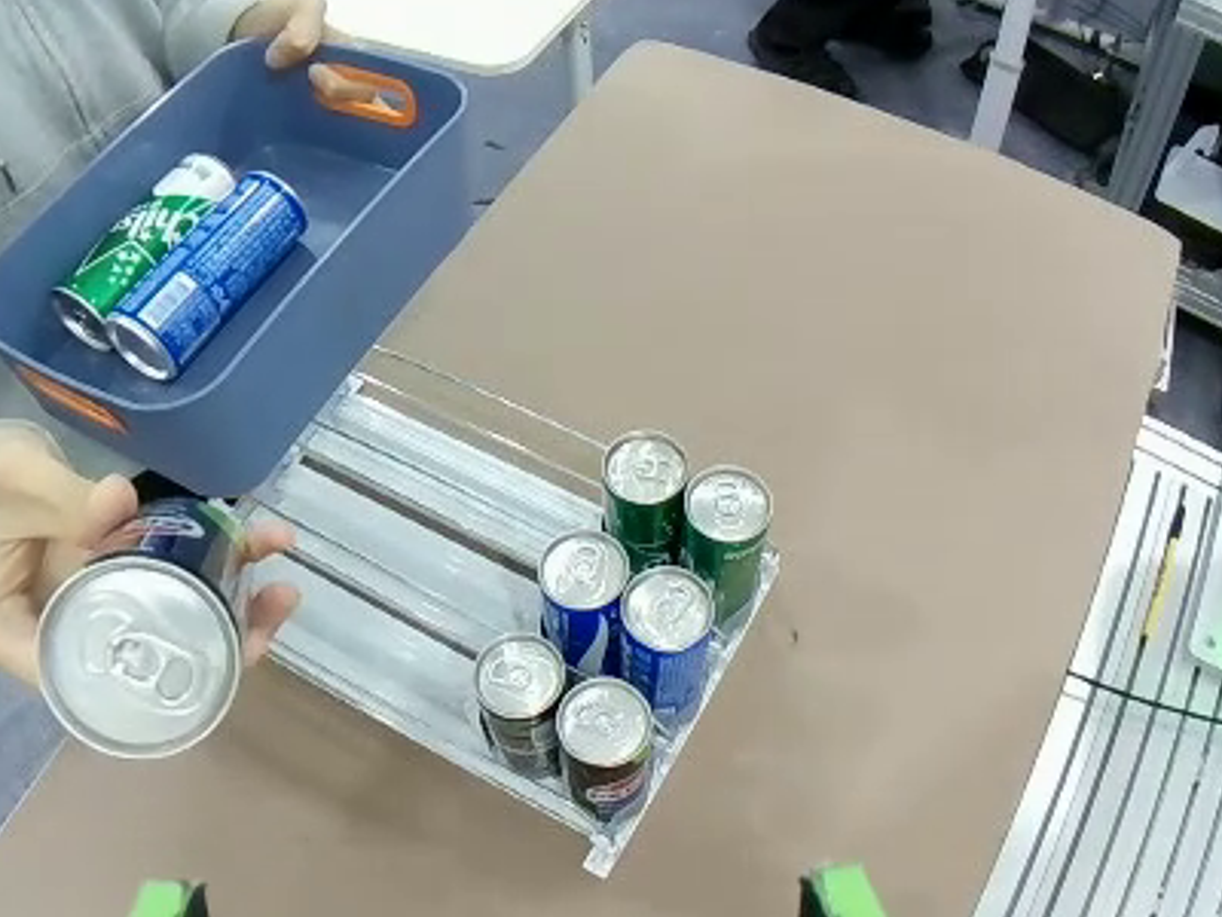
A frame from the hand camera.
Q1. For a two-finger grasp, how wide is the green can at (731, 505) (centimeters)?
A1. 4.6 centimeters

